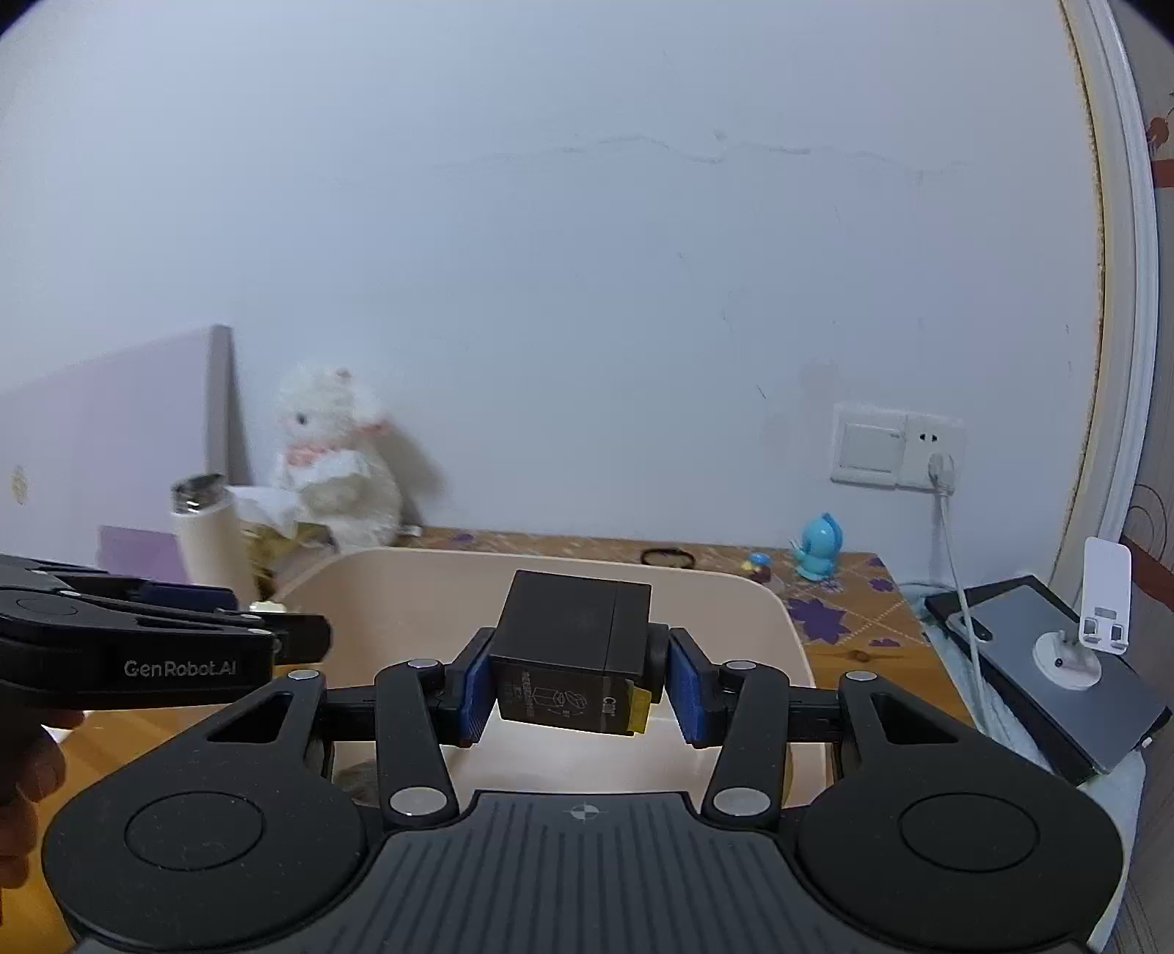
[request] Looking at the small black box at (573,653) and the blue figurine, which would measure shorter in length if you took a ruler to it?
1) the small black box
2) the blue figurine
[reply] 1
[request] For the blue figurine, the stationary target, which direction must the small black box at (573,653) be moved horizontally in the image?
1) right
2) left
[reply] 1
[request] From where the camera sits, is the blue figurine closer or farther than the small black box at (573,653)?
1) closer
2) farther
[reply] 2
